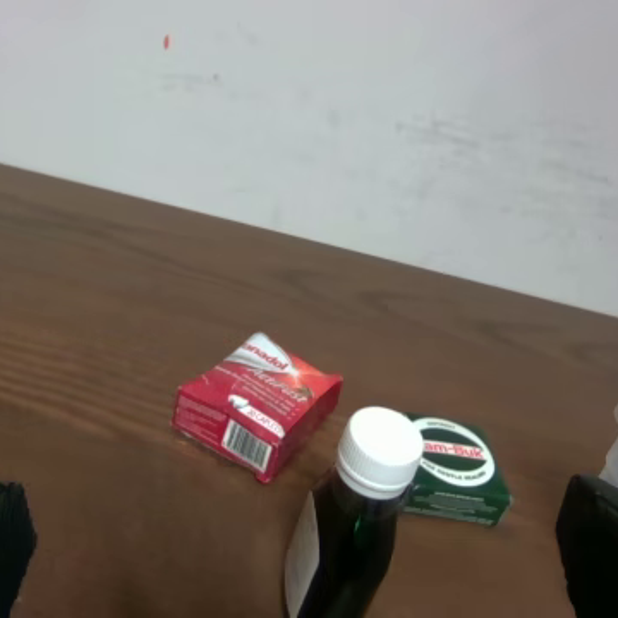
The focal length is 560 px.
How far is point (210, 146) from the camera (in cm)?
58.7
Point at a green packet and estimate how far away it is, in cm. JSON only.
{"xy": [454, 471], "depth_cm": 32.2}
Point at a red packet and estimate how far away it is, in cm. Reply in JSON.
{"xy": [256, 400], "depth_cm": 32.1}
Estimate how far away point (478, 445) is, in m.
0.345
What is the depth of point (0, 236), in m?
0.496
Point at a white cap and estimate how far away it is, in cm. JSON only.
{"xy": [381, 450], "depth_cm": 20.0}
